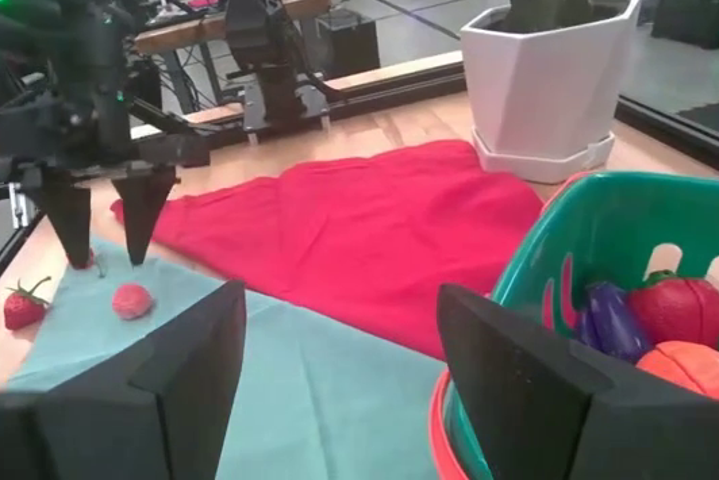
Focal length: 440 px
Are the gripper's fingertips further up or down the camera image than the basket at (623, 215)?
Down.
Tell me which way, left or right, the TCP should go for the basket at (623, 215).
Right.
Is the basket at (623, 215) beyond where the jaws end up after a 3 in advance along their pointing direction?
Yes.
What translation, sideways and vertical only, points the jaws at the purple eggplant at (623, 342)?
6.4 in to the right / 3.3 in down.
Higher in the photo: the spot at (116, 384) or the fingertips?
The fingertips.
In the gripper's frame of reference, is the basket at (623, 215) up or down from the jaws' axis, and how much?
1.0 in down.
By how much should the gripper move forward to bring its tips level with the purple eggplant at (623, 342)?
Roughly 4.1 in.
